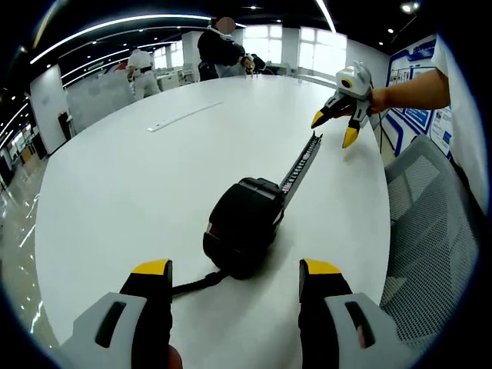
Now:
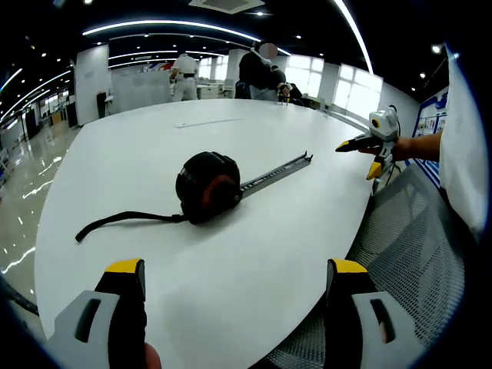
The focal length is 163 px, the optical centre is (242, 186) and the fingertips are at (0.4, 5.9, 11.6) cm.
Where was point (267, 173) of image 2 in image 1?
[289, 172]
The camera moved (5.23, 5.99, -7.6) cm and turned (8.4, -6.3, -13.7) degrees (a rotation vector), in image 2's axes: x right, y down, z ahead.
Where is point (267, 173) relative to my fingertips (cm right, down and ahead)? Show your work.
Match in image 1: (289, 172)
Lens distortion: small
With the camera's turn undone = (289, 172) rotated by (-8.4, 6.3, 13.7) degrees = (308, 210)
Parallax in x = 308 - 267 = 41 px
Pixels from centre = 308 - 242 = 66 px
Depth = (focal length * move right - pixels from centre * move ahead) / parallax = (163 * 5.23 - 66 * (-7.6)) / 41 = (852.49 - (-501.6)) / 41 = 1354.09 / 41 = 33.0 cm
Right of the camera = (x - centre x) * depth / focal length = (267 - 242) * 33.0 / 163 = 5.1 cm
Down from the camera = (y - centre y) * depth / focal length = (173 - 186) * 33.0 / 163 = -2.6 cm
Offset = (right, down, depth) - fingertips = (5.1, -2.6, 33.0) - (0.4, 5.9, 11.6) = (4.7, -8.5, 21.4) cm
Between the fingers? no
